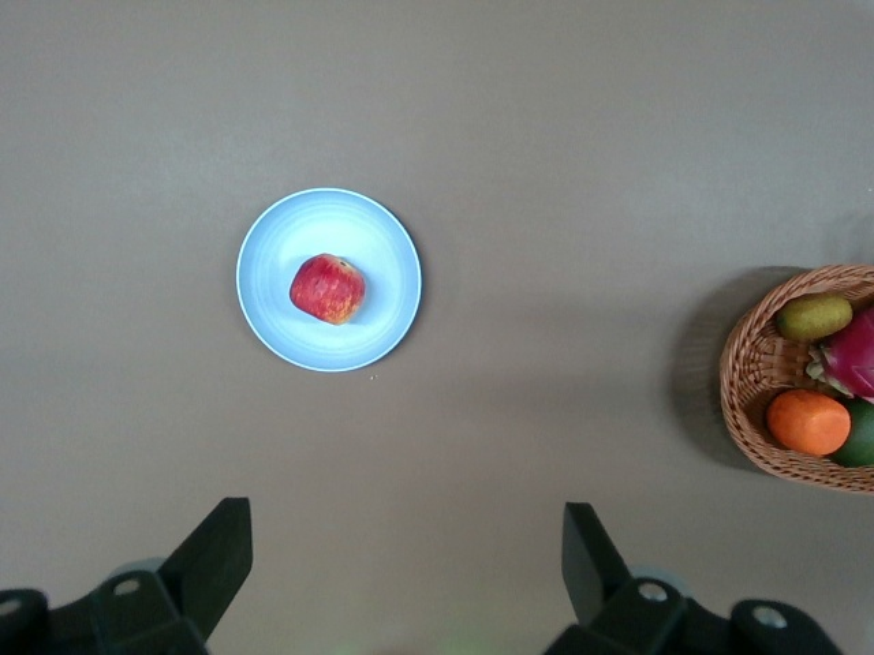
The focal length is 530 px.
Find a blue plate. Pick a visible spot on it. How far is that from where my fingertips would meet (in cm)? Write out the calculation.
Where the fingertips would meet: at (408, 533), depth ≈ 16.4 cm
Blue plate: at (314, 221), depth ≈ 57.5 cm
Forward = object depth - fingertip depth = 57.5 - 16.4 = 41.1 cm
Right of the fingertips ≈ -12.7 cm
Down from the fingertips ≈ -18.4 cm
Distance = √(forward² + right² + down²) = √(41.1² + (-12.7)² + (-18.4)²) = 46.8 cm
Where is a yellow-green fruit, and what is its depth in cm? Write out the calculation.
Location: (811, 317)
Edges: (810, 296), (818, 337)
Size in the image = √((818 - 810)² + (337 - 296)²) = 42 px
Real size ≈ 4.4 cm
Distance = focal length × real size / size in the image = 530 × 4.4 / 42 = 55.5 cm
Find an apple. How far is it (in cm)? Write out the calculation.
Location: (325, 292)
Edges: (298, 273), (361, 304)
Size in the image = √((361 - 298)² + (304 - 273)²) = 70 px
Real size ≈ 6.9 cm
Distance = focal length × real size / size in the image = 530 × 6.9 / 70 = 52.2 cm
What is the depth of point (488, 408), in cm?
62.6
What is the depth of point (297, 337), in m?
0.594
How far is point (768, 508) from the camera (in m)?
0.658
